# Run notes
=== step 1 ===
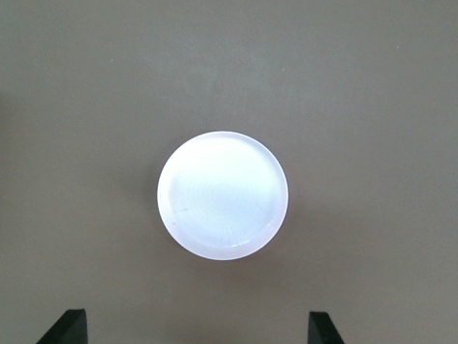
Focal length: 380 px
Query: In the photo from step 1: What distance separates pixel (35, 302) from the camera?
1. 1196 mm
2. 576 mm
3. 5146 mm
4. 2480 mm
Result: 2. 576 mm
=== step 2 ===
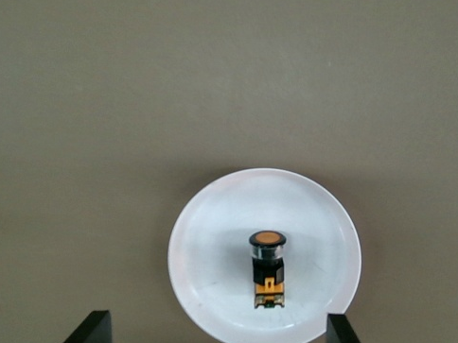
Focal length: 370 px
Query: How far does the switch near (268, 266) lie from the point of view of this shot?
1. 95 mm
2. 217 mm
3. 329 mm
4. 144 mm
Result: 3. 329 mm
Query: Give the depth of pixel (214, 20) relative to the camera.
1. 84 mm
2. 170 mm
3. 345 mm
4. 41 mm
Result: 3. 345 mm
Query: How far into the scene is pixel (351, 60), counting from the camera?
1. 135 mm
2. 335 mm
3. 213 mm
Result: 2. 335 mm
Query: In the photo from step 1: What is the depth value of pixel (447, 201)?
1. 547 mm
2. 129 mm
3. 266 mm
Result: 1. 547 mm
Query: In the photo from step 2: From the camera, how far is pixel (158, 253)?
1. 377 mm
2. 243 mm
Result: 1. 377 mm
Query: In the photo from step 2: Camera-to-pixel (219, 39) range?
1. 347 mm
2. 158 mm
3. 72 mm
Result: 1. 347 mm
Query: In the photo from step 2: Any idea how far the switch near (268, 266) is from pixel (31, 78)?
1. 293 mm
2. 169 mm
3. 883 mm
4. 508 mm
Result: 1. 293 mm
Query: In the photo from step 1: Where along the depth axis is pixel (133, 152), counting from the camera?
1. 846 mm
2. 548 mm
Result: 2. 548 mm
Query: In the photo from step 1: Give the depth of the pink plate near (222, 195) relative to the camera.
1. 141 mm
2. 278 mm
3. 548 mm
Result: 3. 548 mm
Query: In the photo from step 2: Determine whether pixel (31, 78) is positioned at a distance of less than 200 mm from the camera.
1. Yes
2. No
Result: 2. No
